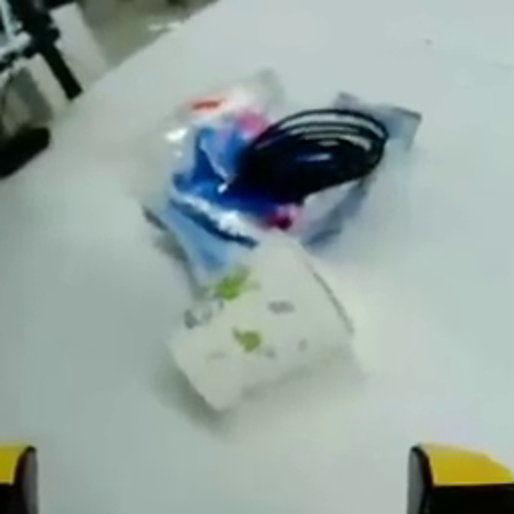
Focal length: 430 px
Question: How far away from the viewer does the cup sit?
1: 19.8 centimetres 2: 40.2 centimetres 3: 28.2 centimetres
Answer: 1

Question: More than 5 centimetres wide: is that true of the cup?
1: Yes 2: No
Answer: 1

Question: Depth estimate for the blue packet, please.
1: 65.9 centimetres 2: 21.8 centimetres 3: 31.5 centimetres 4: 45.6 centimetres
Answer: 3

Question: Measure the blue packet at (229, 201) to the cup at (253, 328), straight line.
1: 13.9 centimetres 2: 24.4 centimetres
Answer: 1

